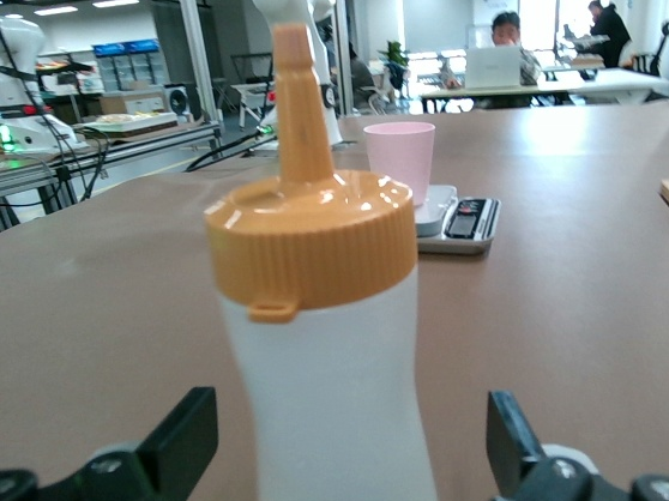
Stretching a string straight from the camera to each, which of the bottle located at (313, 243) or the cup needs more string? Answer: the cup
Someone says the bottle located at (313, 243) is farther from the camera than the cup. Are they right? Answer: no
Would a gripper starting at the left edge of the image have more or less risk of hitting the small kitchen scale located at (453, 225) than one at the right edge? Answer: less
